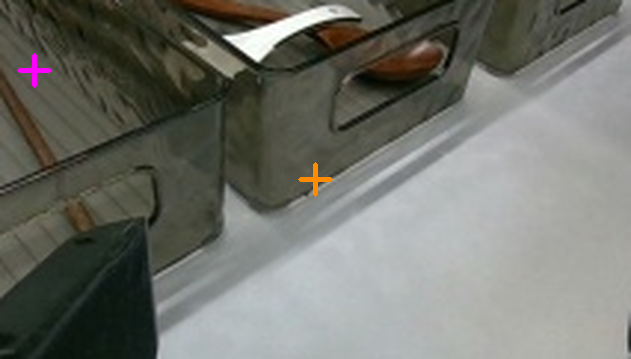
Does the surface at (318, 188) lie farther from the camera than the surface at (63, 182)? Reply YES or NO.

YES

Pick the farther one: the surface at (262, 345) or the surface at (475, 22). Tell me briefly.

The surface at (475, 22), by depth.

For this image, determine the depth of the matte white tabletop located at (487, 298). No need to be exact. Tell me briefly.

Looks like 27 cm.

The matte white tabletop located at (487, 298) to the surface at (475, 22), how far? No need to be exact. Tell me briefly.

I get 14 cm.

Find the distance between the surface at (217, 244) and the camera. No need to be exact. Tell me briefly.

Its depth is about 27 cm.

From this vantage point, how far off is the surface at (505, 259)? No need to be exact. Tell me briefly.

Roughly 28 cm.

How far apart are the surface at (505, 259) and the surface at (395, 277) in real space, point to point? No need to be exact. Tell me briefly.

I'd say 5 cm.

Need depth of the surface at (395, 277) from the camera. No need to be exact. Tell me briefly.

Roughly 27 cm from the viewpoint.

